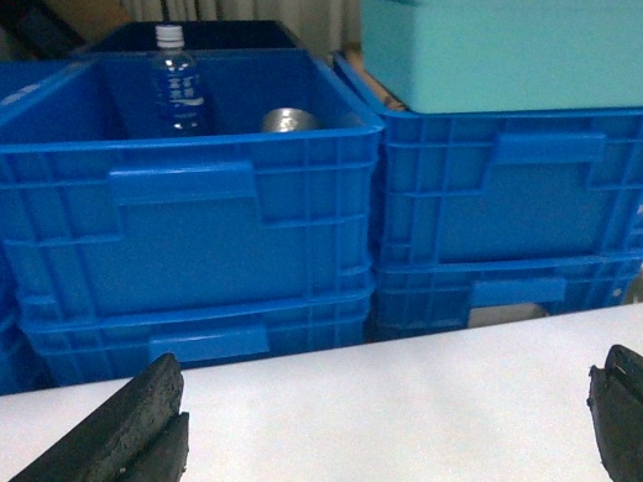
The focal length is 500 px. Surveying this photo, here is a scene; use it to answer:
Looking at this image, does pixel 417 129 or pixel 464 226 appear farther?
pixel 464 226

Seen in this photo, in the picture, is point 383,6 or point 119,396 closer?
point 119,396

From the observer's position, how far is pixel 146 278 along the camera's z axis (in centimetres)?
42.9

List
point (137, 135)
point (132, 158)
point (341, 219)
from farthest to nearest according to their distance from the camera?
point (137, 135) > point (341, 219) > point (132, 158)

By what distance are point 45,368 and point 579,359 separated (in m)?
0.51

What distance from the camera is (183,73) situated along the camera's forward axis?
2.160ft

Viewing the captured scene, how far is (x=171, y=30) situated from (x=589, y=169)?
519 mm

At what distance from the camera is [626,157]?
482mm

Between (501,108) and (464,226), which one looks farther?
(464,226)

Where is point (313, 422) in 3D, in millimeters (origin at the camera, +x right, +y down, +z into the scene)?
(-6, 148, 402)

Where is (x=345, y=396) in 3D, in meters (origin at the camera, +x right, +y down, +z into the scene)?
(0.021, 0.134, 0.424)

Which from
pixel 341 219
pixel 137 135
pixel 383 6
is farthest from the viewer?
pixel 137 135

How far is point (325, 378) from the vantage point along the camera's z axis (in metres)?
0.44

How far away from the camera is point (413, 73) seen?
0.42m

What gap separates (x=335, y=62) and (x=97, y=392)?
52.3 cm

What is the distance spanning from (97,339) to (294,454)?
20.5cm

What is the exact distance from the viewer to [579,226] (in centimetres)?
51.6

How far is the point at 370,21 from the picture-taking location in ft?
1.78

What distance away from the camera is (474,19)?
15.73 inches

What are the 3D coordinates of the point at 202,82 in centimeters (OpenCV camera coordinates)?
(-17.4, -23.3, 75.0)

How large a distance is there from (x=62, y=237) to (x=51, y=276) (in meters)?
0.04

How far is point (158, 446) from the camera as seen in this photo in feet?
0.29

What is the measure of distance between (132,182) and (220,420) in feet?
0.66
